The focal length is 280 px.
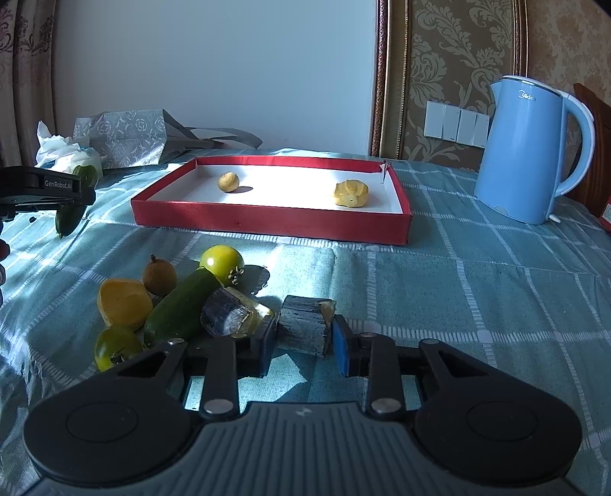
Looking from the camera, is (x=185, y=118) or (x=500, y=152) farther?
(x=185, y=118)

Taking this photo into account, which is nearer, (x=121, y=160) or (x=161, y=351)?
(x=161, y=351)

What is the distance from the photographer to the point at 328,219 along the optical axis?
0.27 meters

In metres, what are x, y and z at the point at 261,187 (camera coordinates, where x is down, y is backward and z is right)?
(-0.093, -0.392, -0.058)

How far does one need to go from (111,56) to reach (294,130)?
0.74 metres

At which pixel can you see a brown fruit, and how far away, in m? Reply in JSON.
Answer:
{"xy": [159, 276], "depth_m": 0.203}

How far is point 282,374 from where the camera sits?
6.21 inches

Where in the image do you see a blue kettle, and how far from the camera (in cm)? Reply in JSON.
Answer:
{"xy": [531, 153], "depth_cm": 31.2}

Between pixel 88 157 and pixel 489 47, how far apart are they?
940 mm

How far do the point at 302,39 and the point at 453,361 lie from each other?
2.576ft

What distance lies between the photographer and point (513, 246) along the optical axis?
290mm

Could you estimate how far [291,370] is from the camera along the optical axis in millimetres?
160

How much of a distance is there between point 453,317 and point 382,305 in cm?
5.9

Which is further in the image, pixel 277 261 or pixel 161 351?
pixel 277 261

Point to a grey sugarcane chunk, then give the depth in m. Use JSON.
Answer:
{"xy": [306, 319], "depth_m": 0.137}

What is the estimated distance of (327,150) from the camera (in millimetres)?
739

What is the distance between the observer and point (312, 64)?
2.051 feet

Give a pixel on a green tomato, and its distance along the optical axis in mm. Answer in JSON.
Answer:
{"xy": [222, 260], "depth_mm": 208}

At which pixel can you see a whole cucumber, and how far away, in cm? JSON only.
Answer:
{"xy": [180, 309], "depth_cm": 16.4}

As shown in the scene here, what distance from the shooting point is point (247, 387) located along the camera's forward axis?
0.15 metres

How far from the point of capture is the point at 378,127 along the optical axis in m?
0.60

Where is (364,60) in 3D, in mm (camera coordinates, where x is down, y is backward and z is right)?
(-494, -598, 159)
